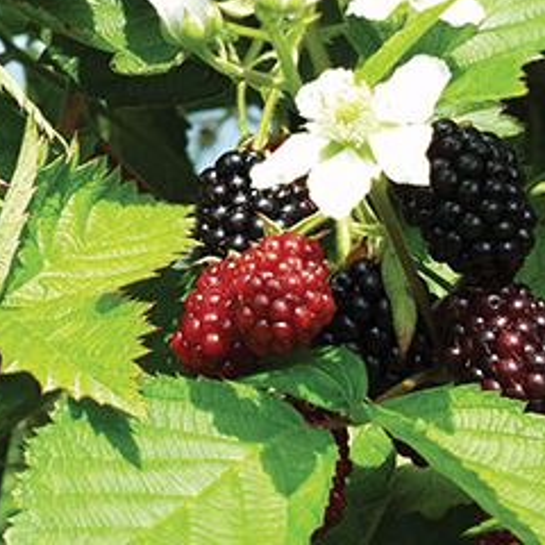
> What size is the white flower located at (x=359, y=135) along its longest edge in inches? Tell me briefly.
1.2 in end to end.
